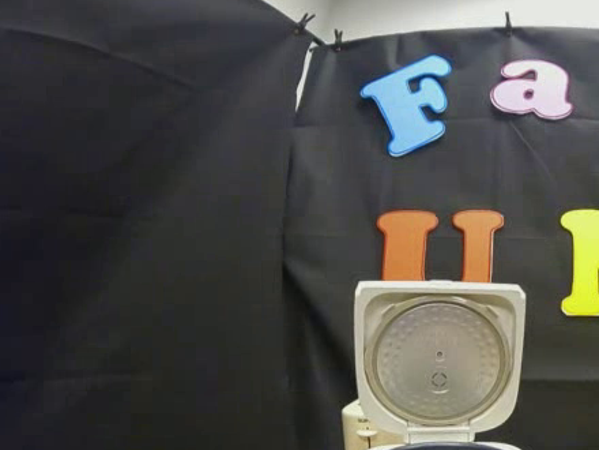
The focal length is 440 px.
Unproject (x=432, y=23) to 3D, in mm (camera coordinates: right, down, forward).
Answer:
(321, -736, 1211)

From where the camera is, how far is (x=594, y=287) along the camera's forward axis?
0.766 m

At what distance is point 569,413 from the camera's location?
0.707 meters

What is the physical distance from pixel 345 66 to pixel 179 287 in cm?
82.2

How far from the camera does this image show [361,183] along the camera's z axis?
1098mm

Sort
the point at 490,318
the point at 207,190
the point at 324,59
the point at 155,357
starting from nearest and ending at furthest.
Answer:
the point at 490,318
the point at 155,357
the point at 207,190
the point at 324,59

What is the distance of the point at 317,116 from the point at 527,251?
70.1cm

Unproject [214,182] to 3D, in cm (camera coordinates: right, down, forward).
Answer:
(-20.7, -11.8, 101.3)

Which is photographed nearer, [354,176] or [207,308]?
[207,308]

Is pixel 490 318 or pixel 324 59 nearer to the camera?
pixel 490 318

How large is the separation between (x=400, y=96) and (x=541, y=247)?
602 mm

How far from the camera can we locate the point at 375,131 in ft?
3.700

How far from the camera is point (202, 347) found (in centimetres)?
90.7

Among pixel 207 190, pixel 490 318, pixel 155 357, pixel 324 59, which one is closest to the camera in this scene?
pixel 490 318

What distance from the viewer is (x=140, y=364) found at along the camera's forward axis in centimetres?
81.7

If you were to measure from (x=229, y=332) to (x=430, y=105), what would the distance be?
0.793m

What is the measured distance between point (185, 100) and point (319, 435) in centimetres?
96.5

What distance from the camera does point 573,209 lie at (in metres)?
0.839

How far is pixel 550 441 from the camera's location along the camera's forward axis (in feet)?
2.326

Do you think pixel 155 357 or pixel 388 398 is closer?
pixel 388 398

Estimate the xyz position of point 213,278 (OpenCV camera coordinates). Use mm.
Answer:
(-199, 122, 966)

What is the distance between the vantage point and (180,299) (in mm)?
907

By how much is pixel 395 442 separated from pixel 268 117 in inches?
36.20
